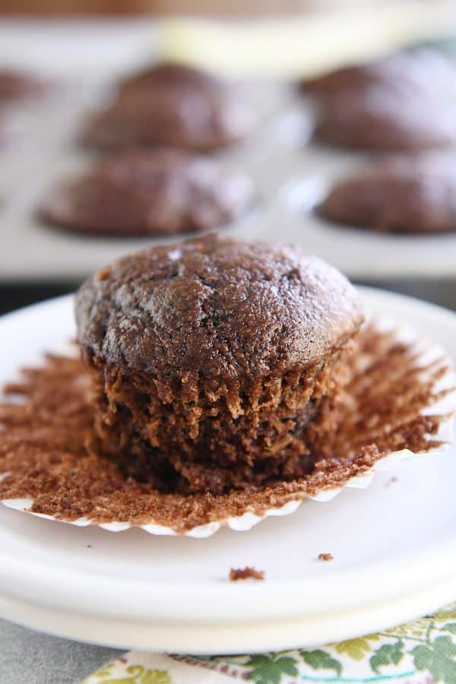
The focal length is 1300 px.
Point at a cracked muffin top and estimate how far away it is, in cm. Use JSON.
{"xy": [215, 309], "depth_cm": 31.7}
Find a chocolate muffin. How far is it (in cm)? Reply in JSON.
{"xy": [215, 359], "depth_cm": 31.0}
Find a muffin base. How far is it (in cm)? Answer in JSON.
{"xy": [217, 425], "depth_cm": 32.1}
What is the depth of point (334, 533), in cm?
30.0
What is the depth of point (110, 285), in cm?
33.5
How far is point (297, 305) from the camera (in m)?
0.321
